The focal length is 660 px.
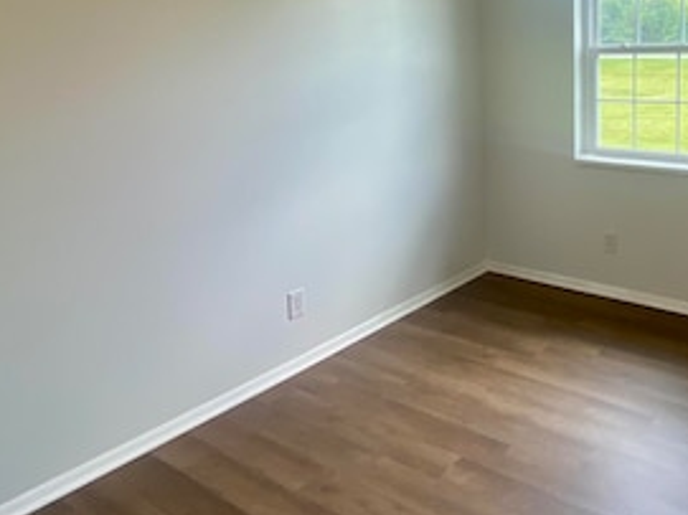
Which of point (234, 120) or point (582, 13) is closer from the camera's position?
point (234, 120)

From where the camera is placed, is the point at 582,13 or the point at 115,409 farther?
the point at 582,13

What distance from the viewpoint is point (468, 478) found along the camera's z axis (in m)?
2.40

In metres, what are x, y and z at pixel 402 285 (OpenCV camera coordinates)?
(0.35, 0.13, 3.75)

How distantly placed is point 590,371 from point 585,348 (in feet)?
0.70

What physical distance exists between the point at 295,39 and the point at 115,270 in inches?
45.7

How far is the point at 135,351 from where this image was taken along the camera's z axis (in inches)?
109

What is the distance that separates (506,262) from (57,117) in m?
2.66

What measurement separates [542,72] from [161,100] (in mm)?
2071

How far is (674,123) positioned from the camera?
3.15 m

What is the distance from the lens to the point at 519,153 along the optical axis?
12.6 feet

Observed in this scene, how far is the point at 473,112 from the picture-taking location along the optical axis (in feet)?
12.8

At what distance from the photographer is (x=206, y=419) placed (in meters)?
3.01

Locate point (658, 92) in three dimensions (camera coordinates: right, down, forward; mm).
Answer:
(1666, -857, 3175)

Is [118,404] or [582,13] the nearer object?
[118,404]

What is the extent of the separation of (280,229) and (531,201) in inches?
62.6

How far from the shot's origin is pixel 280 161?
3.03 metres

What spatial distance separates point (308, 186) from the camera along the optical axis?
3164 millimetres

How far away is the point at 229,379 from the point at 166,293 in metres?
0.51

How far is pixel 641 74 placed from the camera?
10.6ft

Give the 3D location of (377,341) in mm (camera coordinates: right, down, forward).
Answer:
(201, 386, 3495)
